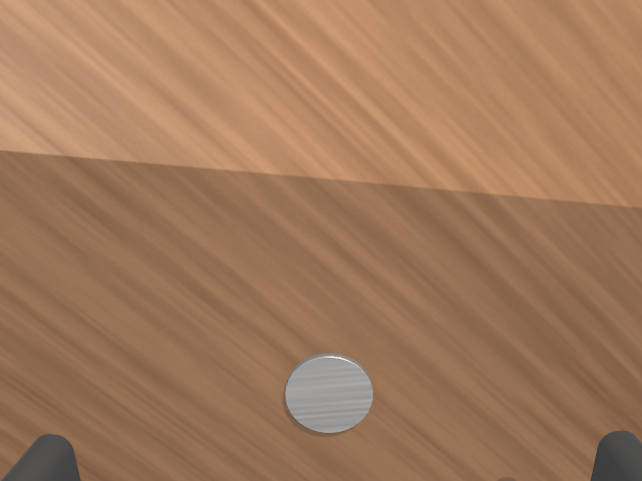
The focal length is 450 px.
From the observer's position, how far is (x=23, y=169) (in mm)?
96

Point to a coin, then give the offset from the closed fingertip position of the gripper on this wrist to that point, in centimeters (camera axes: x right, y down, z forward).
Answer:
[329,393], offset (-0.1, -0.9, 1.7)

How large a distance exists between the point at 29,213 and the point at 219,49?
0.179 ft

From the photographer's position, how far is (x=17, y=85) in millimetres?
91

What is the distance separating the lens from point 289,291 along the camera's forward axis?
10.2 cm

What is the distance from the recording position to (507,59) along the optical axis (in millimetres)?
88

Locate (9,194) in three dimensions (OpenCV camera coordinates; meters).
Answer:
(-0.067, -0.010, 0.097)

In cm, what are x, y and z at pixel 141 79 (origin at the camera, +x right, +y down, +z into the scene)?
(-3.6, -3.2, 9.0)

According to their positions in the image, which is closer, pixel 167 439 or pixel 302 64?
pixel 302 64

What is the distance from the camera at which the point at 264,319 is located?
0.104 meters

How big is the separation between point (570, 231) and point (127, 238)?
0.097 meters

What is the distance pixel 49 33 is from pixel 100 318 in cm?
6.1

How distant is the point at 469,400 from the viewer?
109mm

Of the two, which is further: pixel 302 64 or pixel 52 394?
pixel 52 394

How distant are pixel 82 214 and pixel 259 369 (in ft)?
0.173

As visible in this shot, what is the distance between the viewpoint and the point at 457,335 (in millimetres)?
104

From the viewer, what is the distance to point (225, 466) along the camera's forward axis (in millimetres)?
115
